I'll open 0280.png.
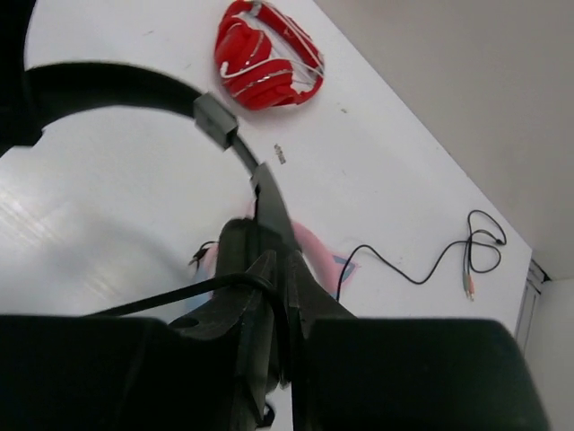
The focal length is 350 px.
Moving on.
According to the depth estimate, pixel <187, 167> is 44 centimeters from the camera.
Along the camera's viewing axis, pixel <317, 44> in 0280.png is 62 centimeters out.
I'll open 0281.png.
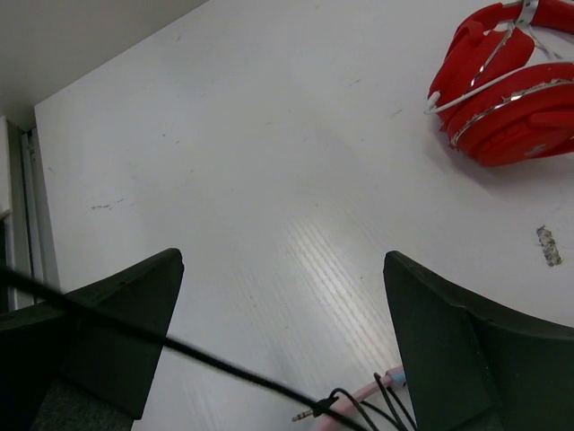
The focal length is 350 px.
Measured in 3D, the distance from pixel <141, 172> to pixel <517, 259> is 38 centimeters.
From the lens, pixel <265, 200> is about 34 centimeters away.
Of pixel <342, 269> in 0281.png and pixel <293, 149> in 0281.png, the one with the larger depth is pixel <293, 149> in 0281.png.
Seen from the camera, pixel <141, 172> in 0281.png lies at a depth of 40 centimeters.
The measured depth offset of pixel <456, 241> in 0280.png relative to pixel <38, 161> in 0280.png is 29 centimeters.
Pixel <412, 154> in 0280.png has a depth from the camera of 67 centimeters.
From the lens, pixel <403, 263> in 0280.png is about 57 centimeters away.
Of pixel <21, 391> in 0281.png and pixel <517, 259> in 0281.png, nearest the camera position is pixel <21, 391> in 0281.png.
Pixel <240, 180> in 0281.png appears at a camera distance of 36 centimeters.
